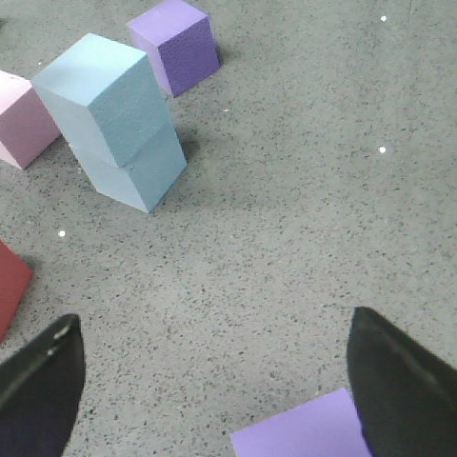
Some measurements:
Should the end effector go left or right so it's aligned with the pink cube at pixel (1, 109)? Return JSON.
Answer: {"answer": "left"}
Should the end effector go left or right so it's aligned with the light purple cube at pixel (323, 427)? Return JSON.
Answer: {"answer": "right"}
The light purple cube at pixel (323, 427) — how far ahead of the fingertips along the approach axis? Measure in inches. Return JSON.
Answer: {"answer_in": 3}
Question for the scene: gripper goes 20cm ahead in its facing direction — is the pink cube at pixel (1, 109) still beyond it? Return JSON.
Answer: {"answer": true}
